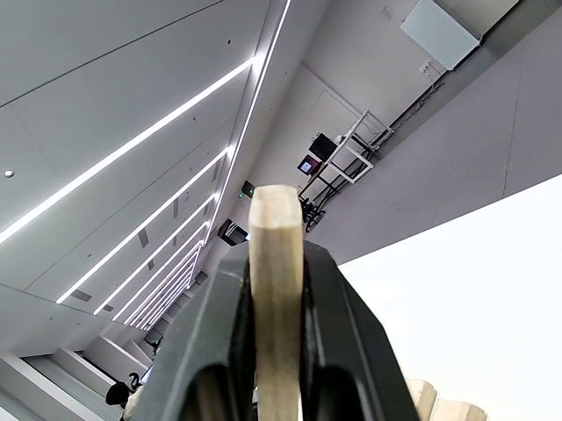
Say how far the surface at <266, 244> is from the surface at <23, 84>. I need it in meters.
2.46 meters

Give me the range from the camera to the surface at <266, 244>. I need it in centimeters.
7 centimeters

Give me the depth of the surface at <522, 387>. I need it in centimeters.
22 centimeters

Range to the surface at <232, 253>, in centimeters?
8 centimeters

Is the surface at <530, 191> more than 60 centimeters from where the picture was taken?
no

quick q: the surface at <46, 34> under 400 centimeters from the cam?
yes

